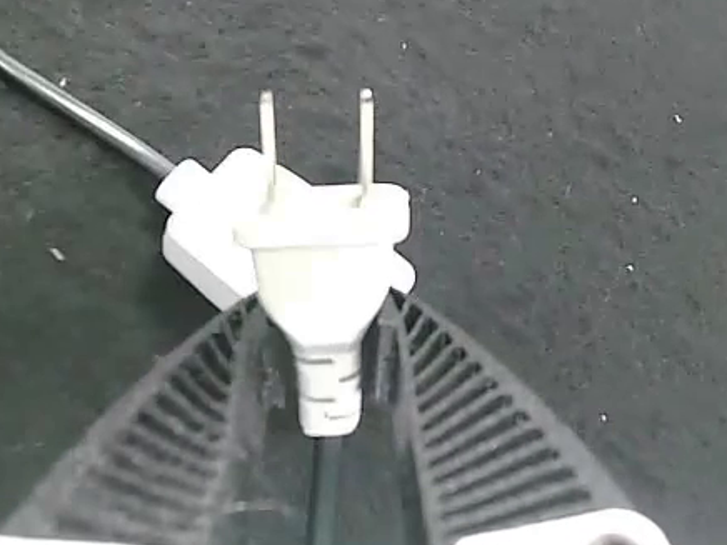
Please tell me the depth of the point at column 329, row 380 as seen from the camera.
around 11.1 centimeters
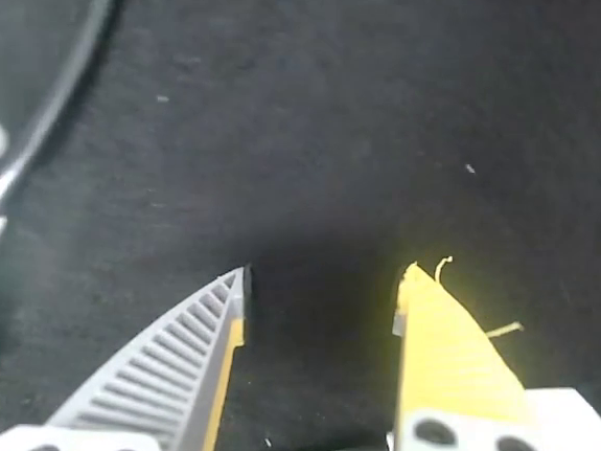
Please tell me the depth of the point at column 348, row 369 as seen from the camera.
around 12.9 centimeters
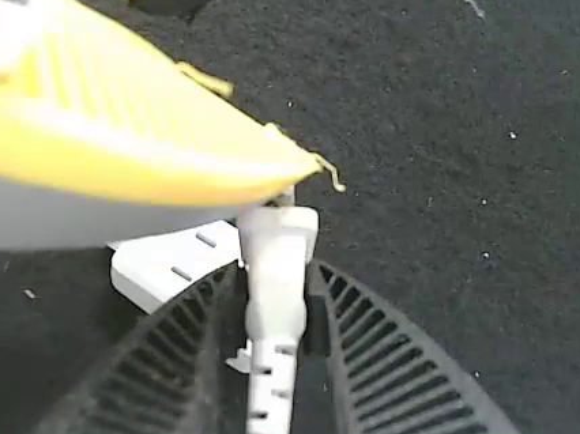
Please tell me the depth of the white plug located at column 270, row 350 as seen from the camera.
around 10.7 centimeters
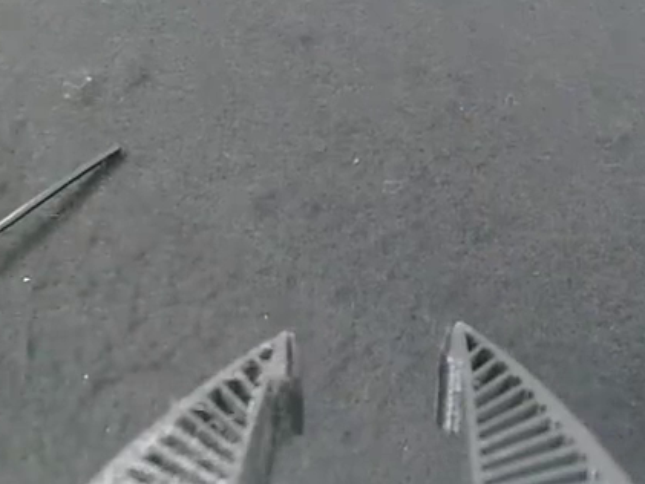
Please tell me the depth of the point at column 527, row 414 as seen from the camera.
around 11.0 centimeters
